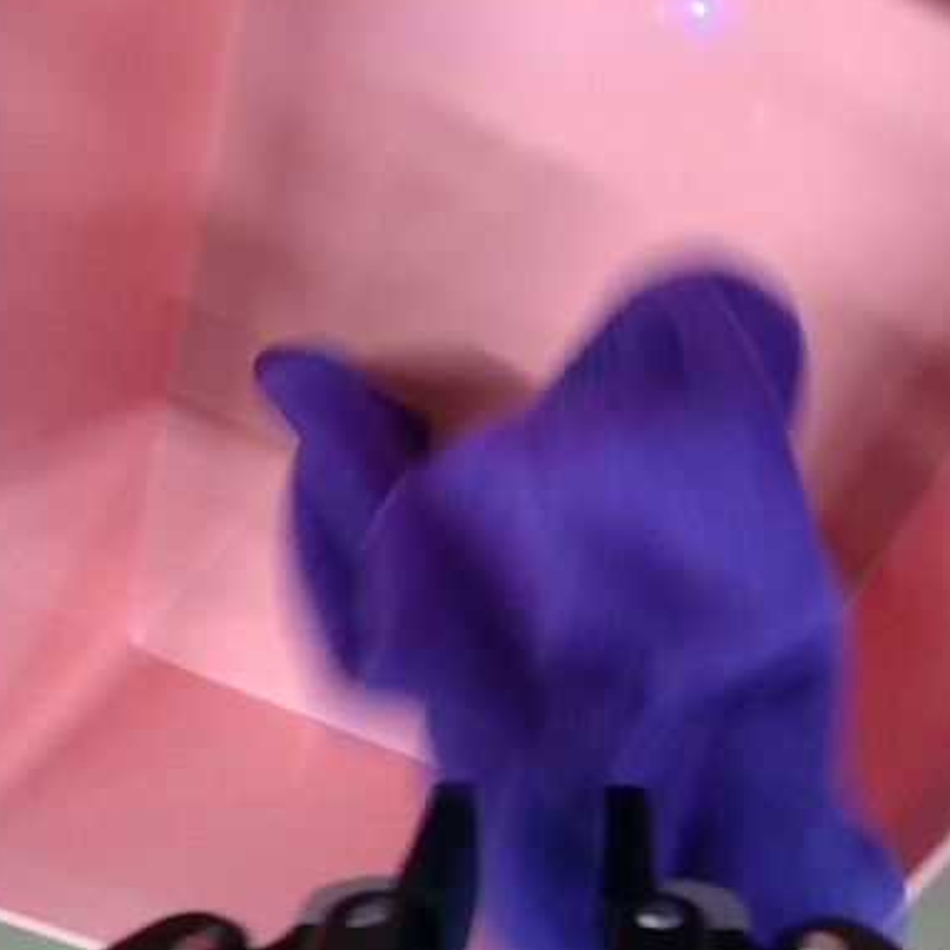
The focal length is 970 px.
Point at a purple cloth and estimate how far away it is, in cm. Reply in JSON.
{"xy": [605, 565], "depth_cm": 17.5}
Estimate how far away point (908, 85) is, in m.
0.22
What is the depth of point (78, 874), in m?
0.28
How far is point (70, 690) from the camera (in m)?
0.32
